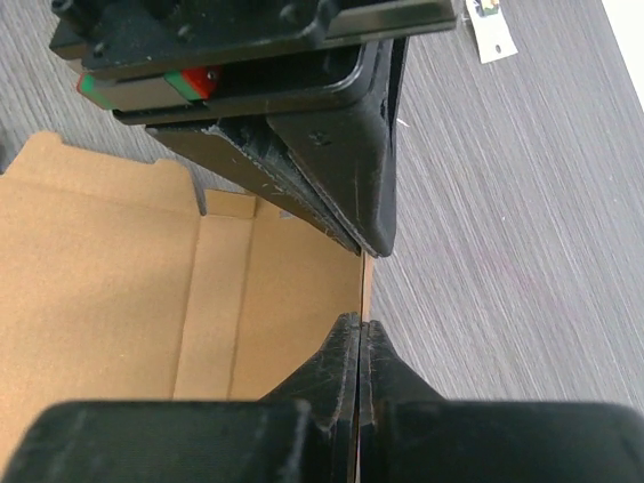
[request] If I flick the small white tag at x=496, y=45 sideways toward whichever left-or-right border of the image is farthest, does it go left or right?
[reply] Left
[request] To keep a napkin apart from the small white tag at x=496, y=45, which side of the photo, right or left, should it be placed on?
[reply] Left
